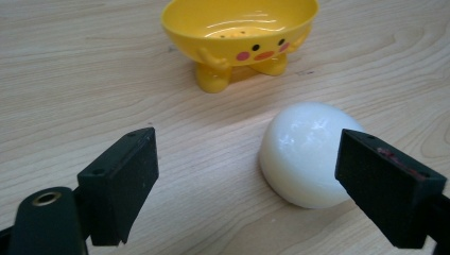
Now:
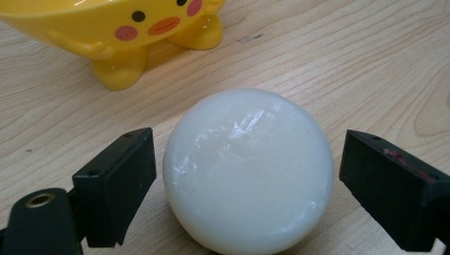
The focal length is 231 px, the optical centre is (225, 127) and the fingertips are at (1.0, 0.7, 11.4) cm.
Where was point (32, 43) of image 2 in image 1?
[147, 50]
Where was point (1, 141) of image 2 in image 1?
[130, 114]
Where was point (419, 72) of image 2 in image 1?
[425, 115]
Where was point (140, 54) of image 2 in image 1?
[229, 71]
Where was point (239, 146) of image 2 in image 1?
[318, 134]
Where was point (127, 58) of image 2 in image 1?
[225, 72]
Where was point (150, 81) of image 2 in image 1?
[233, 90]
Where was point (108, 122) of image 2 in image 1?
[204, 113]
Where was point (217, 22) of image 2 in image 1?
[284, 58]
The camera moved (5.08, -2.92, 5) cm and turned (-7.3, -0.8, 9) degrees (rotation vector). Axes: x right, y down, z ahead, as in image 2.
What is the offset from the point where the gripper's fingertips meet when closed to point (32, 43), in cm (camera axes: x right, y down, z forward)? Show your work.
Match in image 1: (147, 50)
Lens distortion: small
Without the rotation = (147, 50) rotated by (7.3, 0.8, -9) degrees = (133, 30)
Parallax in x = 133 - 32 = 101 px
Pixels from centre = 133 - 225 = -92 px
Depth = (focal length * move right - pixels from centre * move ahead) / parallax = (231 * 5.08 - (-92) * 5) / 101 = (1173.48 - (-460)) / 101 = 1633.48 / 101 = 16.2 cm
Right of the camera ≈ -13.7 cm
Down from the camera ≈ -6.0 cm
Offset = (right, down, depth) - fingertips = (-13.7, -6.0, 16.2) - (1.0, 0.7, 11.4) = (-14.7, -6.7, 4.8) cm
Would closing now pinch that exact spot? no
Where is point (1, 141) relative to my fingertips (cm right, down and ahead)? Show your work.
Match in image 1: (130, 114)
Lens distortion: small
Without the rotation = (130, 114) rotated by (7.3, 0.8, -9) degrees = (130, 99)
Parallax in x = 130 - 1 = 129 px
Pixels from centre = 130 - 225 = -95 px
Depth = (focal length * move right - pixels from centre * move ahead) / parallax = (231 * 5.08 - (-95) * 5) / 129 = (1173.48 - (-475)) / 129 = 1648.48 / 129 = 12.8 cm
Right of the camera = (x - centre x) * depth / focal length = (1 - 225) * 12.8 / 231 = -12.4 cm
Down from the camera = (y - centre y) * depth / focal length = (141 - 127) * 12.8 / 231 = 0.8 cm
Offset = (right, down, depth) - fingertips = (-12.4, 0.8, 12.8) - (1.0, 0.7, 11.4) = (-13.4, 0.1, 1.4) cm
Would closing now pinch that exact spot? no
